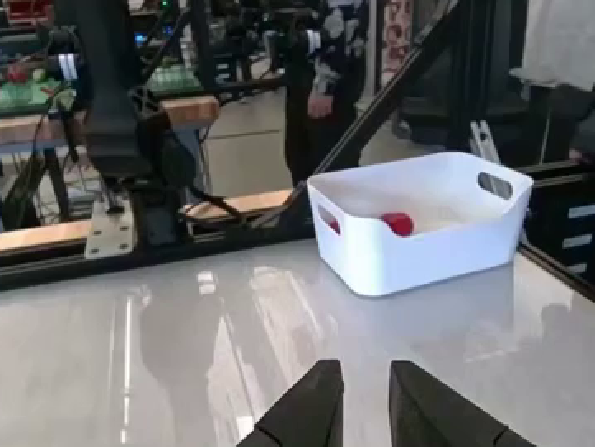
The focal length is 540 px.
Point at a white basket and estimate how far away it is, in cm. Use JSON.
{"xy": [426, 216], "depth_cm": 60.8}
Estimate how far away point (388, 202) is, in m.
0.595
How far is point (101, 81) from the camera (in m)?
0.493
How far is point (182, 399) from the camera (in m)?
0.383
